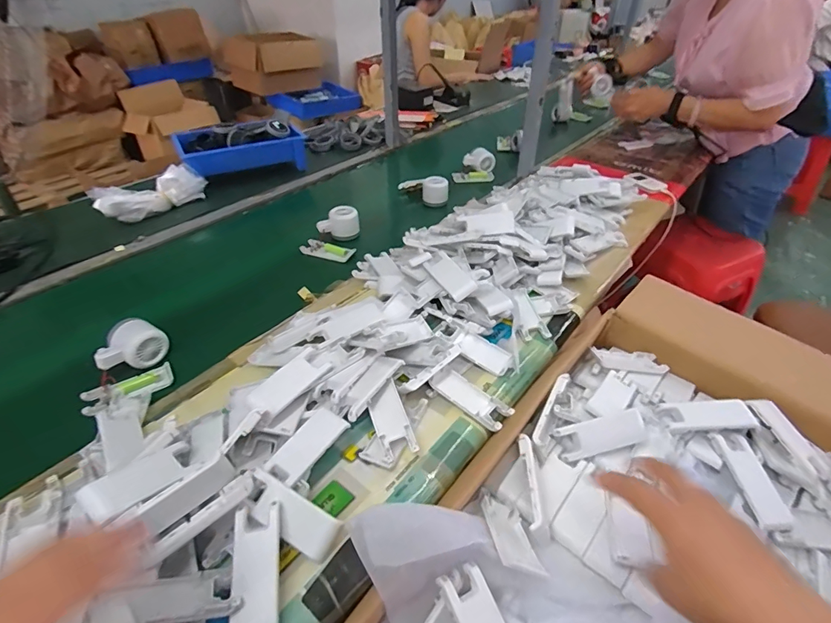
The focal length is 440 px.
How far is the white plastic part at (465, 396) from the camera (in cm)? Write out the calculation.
Opposite edges: (432, 377), (501, 427)
Actual span ≈ 10.6 cm
Span in the image = √((501 - 432)² + (427 - 377)²) = 85 px
Depth = focal length · actual span / span in the image = 440 · 10.6 / 85 = 54.9 cm
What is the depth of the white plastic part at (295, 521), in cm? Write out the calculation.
Opposite edges: (253, 472), (340, 530)
Actual span ≈ 9.7 cm
Span in the image = √((340 - 253)² + (530 - 472)²) = 105 px
Depth = focal length · actual span / span in the image = 440 · 9.7 / 105 = 40.6 cm
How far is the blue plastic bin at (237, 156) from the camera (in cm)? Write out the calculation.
Opposite edges: (176, 153), (305, 143)
Actual span ≈ 33.0 cm
Span in the image = √((305 - 176)² + (153 - 143)²) = 129 px
Depth = focal length · actual span / span in the image = 440 · 33.0 / 129 = 112.6 cm
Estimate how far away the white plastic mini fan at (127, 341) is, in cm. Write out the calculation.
Opposite edges: (96, 350), (169, 350)
Actual span ≈ 9.9 cm
Span in the image = 169 - 96 = 73 px
Depth = focal length · actual span / span in the image = 440 · 9.9 / 73 = 59.7 cm
